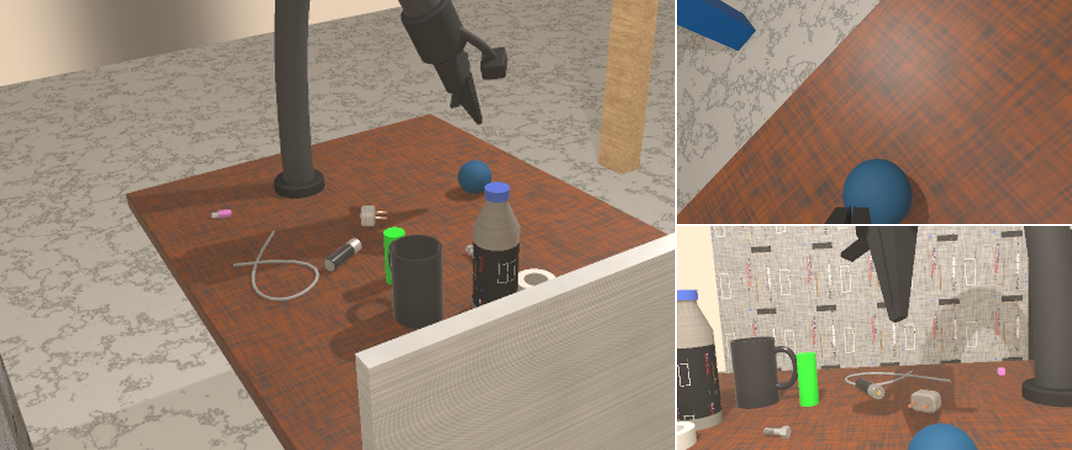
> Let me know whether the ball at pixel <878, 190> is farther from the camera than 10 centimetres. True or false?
true
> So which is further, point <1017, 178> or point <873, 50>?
point <873, 50>
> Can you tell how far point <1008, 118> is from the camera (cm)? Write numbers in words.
twenty-one centimetres
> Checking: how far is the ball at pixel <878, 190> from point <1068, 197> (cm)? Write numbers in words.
fourteen centimetres
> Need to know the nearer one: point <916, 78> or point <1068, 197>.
point <1068, 197>
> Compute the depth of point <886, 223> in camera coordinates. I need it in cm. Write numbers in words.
nineteen centimetres
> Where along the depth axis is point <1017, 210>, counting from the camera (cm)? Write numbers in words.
twenty centimetres
